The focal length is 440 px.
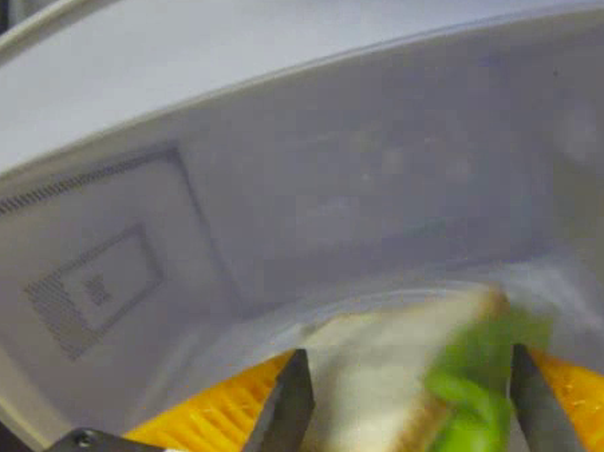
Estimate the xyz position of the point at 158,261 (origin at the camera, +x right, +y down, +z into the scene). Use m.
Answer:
(-0.105, 0.031, 0.303)

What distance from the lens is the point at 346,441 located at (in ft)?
0.461

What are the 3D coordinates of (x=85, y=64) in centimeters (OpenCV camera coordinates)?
(-4.5, -3.3, 7.2)

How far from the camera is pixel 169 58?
6.9cm

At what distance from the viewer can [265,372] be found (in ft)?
0.459

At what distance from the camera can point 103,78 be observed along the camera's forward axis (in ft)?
0.239

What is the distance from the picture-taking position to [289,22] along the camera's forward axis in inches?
2.48

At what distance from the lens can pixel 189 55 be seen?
0.068m

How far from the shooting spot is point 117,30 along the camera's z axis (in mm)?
68

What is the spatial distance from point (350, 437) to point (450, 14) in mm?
153

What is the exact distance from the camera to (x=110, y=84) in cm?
7.3

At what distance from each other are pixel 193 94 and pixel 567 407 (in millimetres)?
119

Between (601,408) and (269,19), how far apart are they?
0.404ft

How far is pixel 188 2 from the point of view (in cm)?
6.3

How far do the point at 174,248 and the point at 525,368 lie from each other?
26.9 centimetres

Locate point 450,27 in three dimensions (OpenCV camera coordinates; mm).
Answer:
(22, -36, 59)

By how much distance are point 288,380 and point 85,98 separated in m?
0.108
